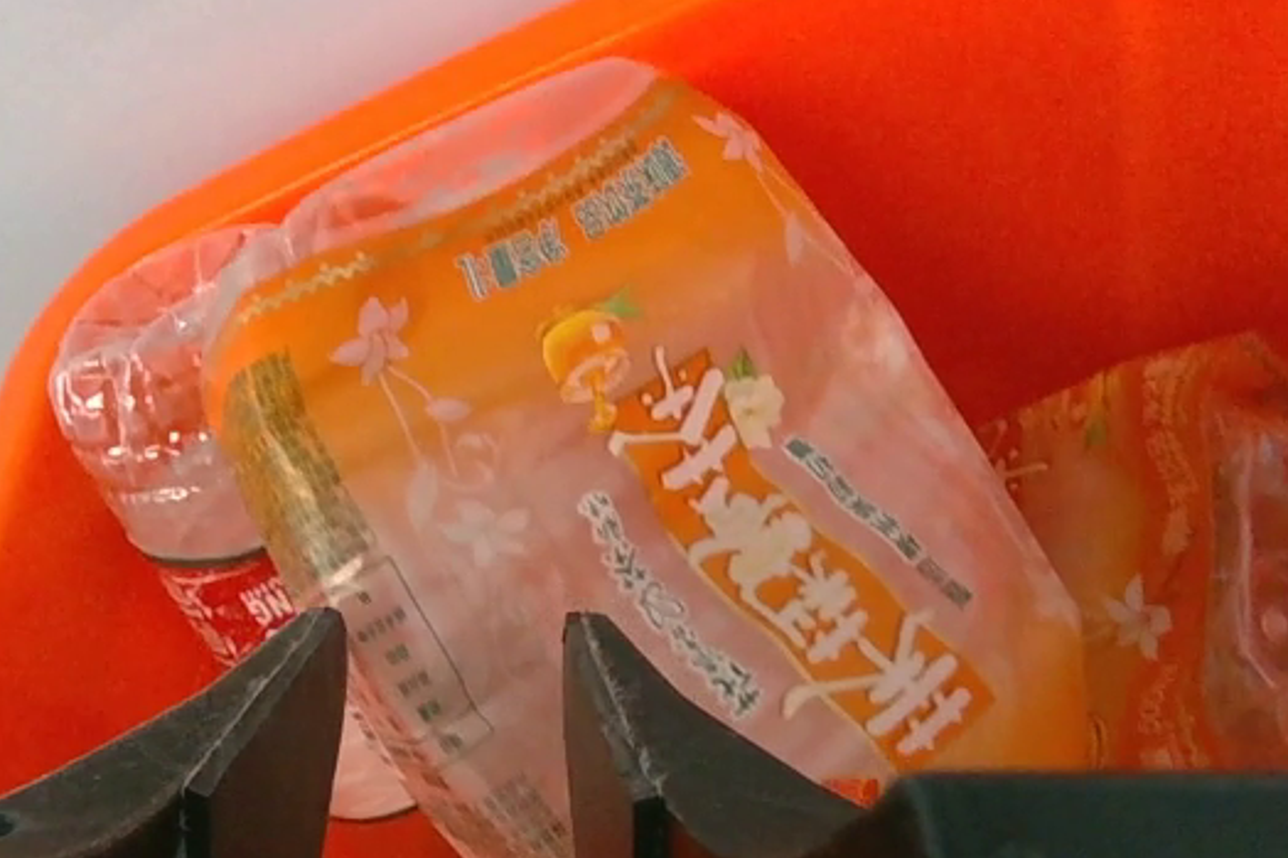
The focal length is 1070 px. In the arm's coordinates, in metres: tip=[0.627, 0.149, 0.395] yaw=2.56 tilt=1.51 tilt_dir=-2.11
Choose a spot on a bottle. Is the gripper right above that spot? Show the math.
Bottle: at (126, 379)
Going straight down, the gripper lands at: (455, 633)
Error right in the image: about -0.063 m
Error up in the image: about 0.061 m
Image right, in the arm's axes = (cos(yaw), sin(yaw)) = (cos(2.56), sin(2.56)) = (-0.836, 0.549)
Image up, in the arm's axes = (-sin(yaw), cos(yaw)) = (-0.549, -0.836)
Move = error right * image right + error up * image up = -0.063 * (-0.836, 0.549) + 0.061 * (-0.549, -0.836) = (0.019, -0.086) m
Target = tip + move = (0.627, 0.149) + (0.019, -0.086) = (0.646, 0.063) m
Length of the move = sqrt(0.019^2 + (-0.086)^2) = 0.088 m
Lined up (within 0.02 m)? 0.088 >= 0.02, so no
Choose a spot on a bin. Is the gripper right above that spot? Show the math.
Bin: at (1139, 129)
Going straight down, the gripper lands at: (455, 633)
Error right in the image: about 0.115 m
Error up in the image: about 0.105 m
Image right, in the arm's axes = (cos(yaw), sin(yaw)) = (cos(2.56), sin(2.56)) = (-0.836, 0.549)
Image up, in the arm's axes = (-sin(yaw), cos(yaw)) = (-0.549, -0.836)
Move = error right * image right + error up * image up = 0.115 * (-0.836, 0.549) + 0.105 * (-0.549, -0.836) = (-0.154, -0.025) m
Target = tip + move = (0.627, 0.149) + (-0.154, -0.025) = (0.473, 0.124) m
Length of the move = sqrt((-0.154)^2 + (-0.025)^2) = 0.156 m
Lined up (within 0.02 m)? 0.156 >= 0.02, so no
